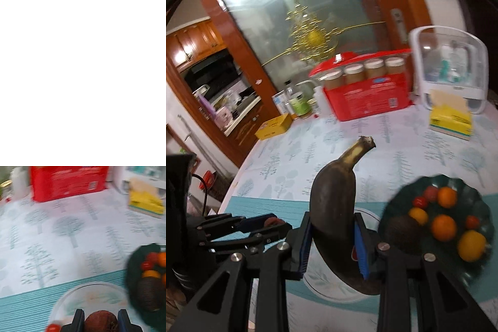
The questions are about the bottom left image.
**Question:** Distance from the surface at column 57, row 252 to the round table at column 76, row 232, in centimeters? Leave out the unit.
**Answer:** 8.2

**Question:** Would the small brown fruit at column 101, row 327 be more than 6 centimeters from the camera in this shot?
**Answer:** Yes.

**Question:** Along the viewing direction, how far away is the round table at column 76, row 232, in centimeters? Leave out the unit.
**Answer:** 38.2

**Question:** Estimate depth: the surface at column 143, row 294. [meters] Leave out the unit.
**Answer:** 0.233

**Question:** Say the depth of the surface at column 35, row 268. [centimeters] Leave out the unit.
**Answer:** 30.7

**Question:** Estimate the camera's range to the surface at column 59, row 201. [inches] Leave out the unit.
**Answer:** 18.9

